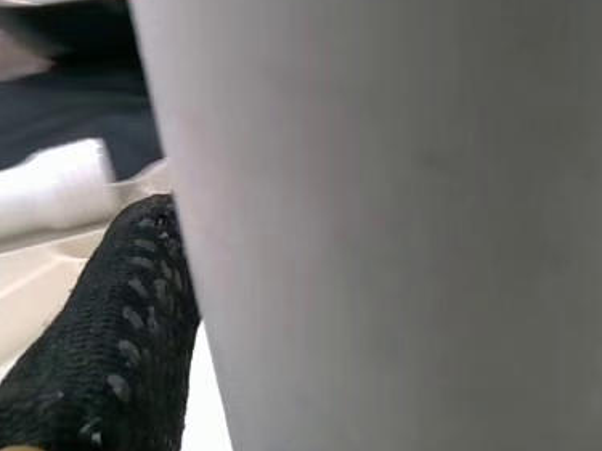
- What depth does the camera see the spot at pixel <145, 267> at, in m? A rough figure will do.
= 0.07
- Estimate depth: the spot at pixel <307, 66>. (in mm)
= 44
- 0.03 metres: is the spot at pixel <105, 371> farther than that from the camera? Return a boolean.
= True
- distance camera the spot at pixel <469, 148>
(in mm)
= 45
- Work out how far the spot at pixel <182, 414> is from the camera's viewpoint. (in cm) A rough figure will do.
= 7
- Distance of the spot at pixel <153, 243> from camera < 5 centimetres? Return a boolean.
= False
